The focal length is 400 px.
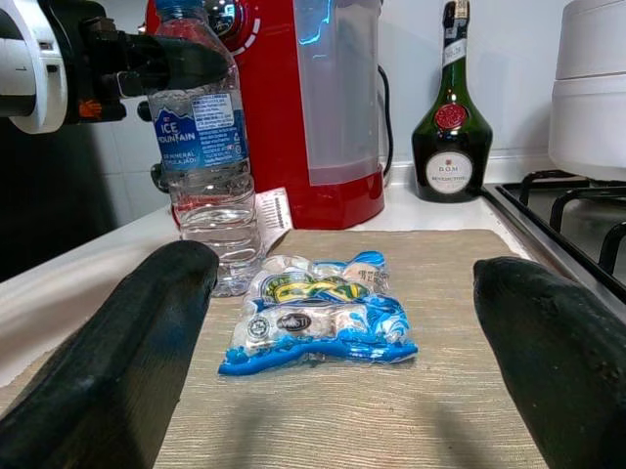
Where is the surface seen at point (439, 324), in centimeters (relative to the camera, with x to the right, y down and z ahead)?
(7.6, 5.7, 23.9)

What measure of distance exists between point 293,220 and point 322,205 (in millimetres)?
36

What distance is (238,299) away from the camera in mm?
291

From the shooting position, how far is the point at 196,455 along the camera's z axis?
0.162 metres

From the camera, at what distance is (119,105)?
0.731 ft

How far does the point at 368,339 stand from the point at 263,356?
56mm

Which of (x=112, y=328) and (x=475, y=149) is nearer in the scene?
(x=112, y=328)

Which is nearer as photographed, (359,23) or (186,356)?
(186,356)

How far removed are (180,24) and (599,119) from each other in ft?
1.210

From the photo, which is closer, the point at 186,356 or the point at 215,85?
the point at 186,356

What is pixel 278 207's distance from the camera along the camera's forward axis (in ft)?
1.420

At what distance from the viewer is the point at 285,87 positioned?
40.7 centimetres

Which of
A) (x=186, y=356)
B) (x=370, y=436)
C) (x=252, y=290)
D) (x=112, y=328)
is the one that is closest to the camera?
(x=112, y=328)

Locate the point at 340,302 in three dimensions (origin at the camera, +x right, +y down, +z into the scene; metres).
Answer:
(0.016, 0.043, 0.235)

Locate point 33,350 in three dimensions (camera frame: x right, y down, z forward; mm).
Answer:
(-178, 77, 251)

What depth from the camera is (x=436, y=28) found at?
1.791 ft

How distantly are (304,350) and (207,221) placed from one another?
0.402 ft

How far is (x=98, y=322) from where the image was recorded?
63 mm

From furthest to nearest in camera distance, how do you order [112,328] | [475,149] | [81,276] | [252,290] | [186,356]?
[475,149]
[81,276]
[252,290]
[186,356]
[112,328]

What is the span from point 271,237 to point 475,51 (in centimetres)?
39.8

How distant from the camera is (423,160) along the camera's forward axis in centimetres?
51.5

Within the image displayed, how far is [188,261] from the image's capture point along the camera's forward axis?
85 mm

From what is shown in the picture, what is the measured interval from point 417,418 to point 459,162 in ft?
1.266
